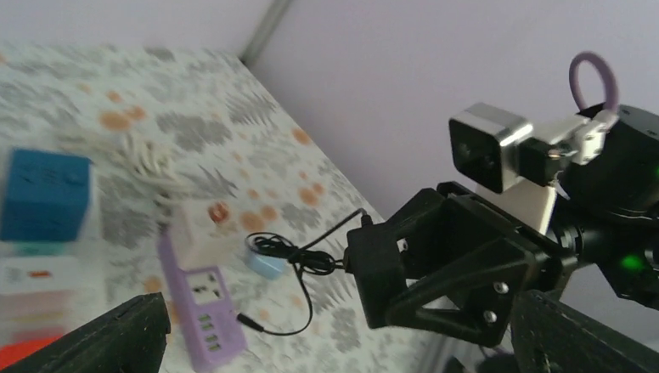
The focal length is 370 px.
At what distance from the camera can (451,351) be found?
0.601 metres

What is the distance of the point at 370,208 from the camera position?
774 mm

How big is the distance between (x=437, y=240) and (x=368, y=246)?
7.5 centimetres

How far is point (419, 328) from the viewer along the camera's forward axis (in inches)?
7.80

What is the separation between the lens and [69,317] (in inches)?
12.28

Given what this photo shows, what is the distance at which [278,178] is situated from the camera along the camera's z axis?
65.0 cm

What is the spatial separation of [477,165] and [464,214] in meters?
0.036

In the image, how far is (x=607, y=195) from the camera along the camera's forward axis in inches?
9.15

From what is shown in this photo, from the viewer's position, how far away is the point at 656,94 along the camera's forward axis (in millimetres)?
549

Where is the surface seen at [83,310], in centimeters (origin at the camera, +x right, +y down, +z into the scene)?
(-21.6, 10.9, 32.2)

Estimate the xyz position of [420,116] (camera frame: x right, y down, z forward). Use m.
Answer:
(0.182, -0.139, 0.730)

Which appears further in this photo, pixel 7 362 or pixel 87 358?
pixel 7 362

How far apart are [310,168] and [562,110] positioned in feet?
1.497

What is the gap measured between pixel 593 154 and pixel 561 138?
2.3cm

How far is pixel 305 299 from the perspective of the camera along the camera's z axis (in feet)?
1.693

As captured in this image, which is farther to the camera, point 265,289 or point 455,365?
point 455,365

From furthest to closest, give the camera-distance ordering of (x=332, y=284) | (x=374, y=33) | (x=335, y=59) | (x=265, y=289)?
1. (x=335, y=59)
2. (x=374, y=33)
3. (x=332, y=284)
4. (x=265, y=289)

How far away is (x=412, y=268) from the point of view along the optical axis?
10.10 inches

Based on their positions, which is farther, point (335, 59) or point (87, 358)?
point (335, 59)

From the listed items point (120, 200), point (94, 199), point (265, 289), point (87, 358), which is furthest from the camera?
point (265, 289)

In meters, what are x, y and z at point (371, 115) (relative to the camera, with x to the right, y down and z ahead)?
(0.089, -0.152, 0.779)

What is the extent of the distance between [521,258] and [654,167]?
0.107 meters

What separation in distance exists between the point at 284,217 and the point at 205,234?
0.752 feet
